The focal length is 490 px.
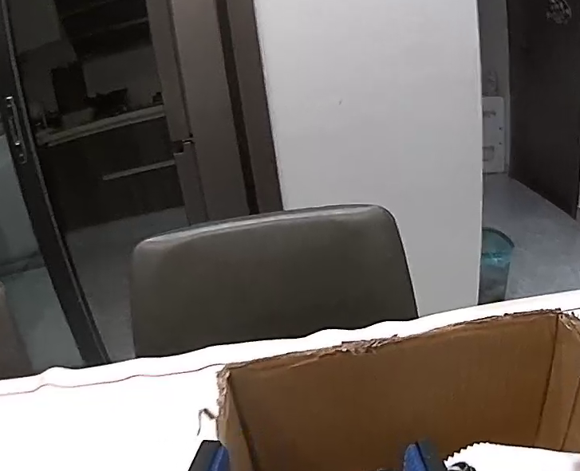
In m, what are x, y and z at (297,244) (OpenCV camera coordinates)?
(0.009, 0.011, 0.634)

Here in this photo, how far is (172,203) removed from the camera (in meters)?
3.31

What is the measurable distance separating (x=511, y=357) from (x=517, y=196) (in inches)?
120.45

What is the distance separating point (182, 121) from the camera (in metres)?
1.53

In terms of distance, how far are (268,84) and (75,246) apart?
2.37 m

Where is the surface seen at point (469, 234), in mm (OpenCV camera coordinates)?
(549, -15, 1444)

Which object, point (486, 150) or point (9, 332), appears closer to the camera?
point (9, 332)

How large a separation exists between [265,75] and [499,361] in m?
1.09

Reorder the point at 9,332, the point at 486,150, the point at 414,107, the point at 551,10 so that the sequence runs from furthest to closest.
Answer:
the point at 486,150
the point at 551,10
the point at 414,107
the point at 9,332

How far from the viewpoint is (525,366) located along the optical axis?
304 mm

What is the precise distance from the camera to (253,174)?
135.1 cm

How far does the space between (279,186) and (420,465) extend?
1.28 metres

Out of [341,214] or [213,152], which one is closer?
[341,214]

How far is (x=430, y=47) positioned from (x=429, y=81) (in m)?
0.10

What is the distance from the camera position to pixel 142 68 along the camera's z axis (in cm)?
331.1

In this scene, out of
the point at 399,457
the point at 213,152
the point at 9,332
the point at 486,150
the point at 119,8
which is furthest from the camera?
the point at 486,150

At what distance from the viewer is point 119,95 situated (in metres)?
3.38

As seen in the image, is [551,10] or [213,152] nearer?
[213,152]

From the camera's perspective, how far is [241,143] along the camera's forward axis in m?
1.37

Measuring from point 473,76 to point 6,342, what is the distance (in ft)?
4.17

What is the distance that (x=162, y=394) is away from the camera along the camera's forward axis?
0.51 m

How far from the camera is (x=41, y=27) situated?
2977 mm

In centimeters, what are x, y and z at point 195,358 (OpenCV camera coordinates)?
(-11.3, 14.2, 55.7)
